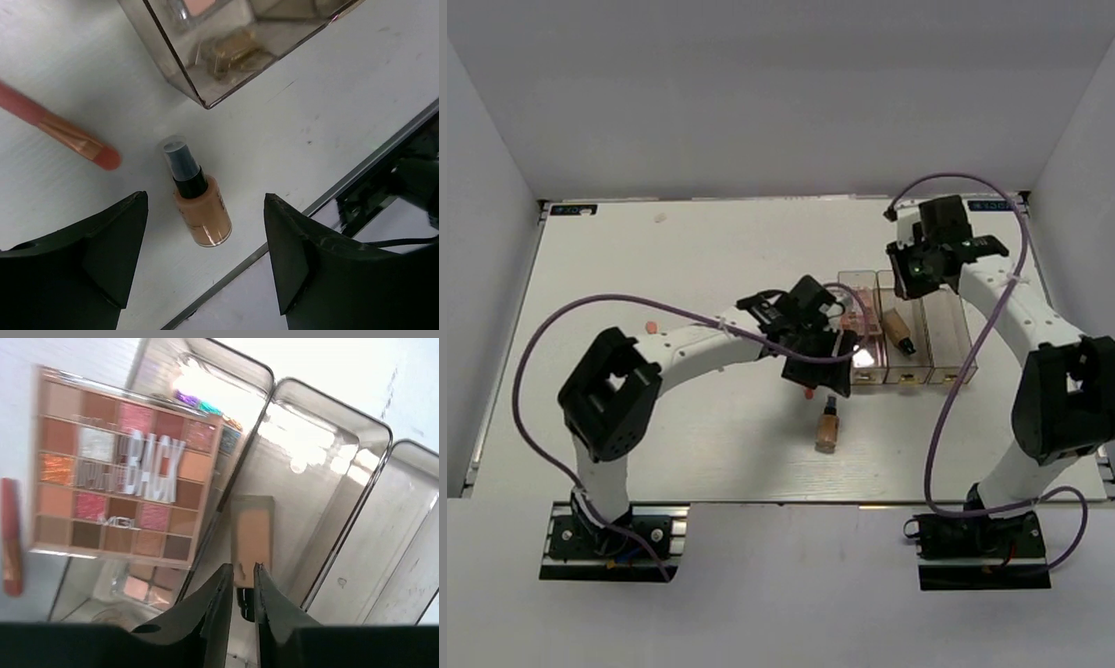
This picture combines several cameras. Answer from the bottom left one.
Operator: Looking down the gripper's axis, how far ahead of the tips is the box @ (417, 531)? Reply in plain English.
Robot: Counting only the direction the gripper points, the box @ (417, 531) is ahead of the jaw tips by 9.0 cm.
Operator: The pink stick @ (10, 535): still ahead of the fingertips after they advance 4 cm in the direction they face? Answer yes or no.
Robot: Yes.
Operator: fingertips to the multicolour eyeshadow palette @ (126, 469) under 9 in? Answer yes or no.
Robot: Yes.
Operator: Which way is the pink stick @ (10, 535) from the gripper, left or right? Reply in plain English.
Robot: The pink stick @ (10, 535) lies to the gripper's left.
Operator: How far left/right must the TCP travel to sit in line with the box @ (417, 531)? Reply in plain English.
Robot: Centering the tool tip on the box @ (417, 531) calls for a sideways translation of 14.3 cm right.
